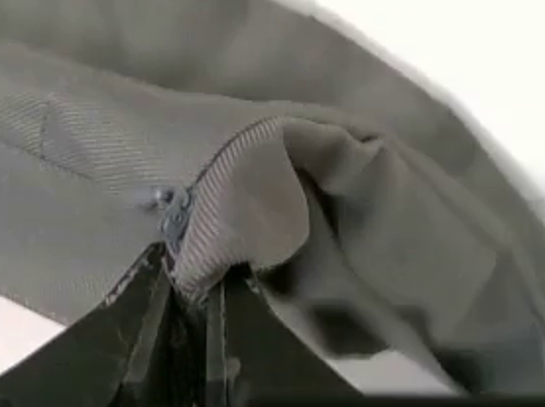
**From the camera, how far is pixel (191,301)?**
12.0cm

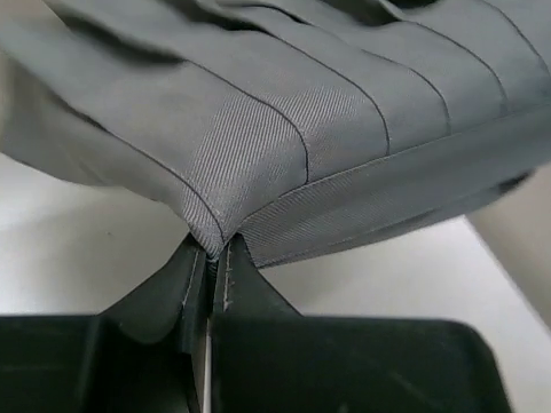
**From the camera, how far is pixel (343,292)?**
66.5cm

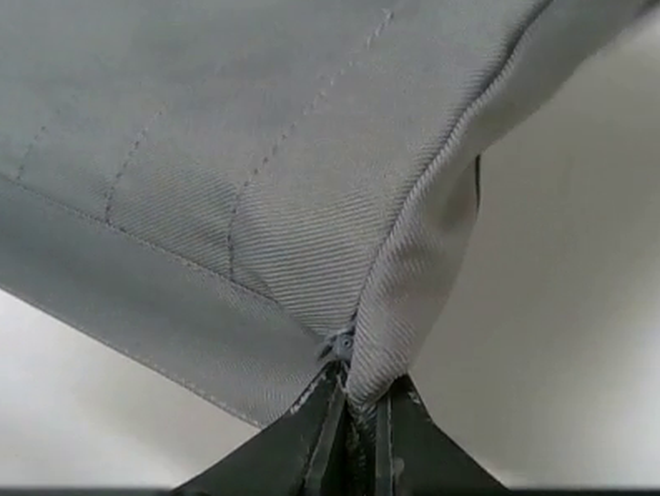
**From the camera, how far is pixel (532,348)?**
41.8cm

